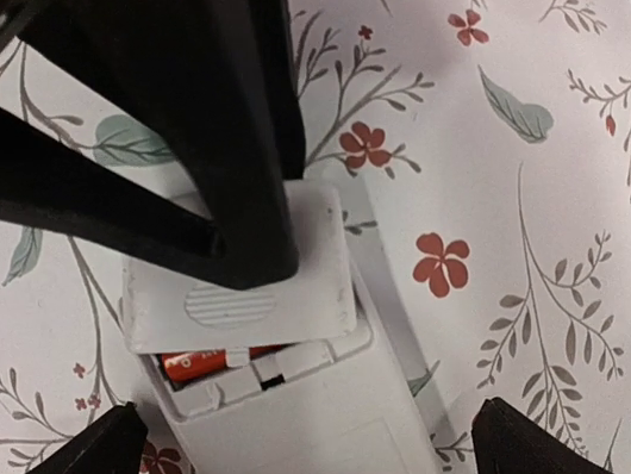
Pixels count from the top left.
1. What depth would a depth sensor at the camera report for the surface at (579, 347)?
roughly 10.6 cm
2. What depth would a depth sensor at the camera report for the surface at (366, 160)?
roughly 10.0 cm
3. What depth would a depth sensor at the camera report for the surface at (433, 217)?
roughly 10.2 cm
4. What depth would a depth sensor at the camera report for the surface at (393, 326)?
roughly 10.1 cm
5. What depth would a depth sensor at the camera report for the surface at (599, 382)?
roughly 10.7 cm
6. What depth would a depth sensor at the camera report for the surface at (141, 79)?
roughly 3.0 cm
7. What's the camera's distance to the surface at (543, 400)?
roughly 10.5 cm
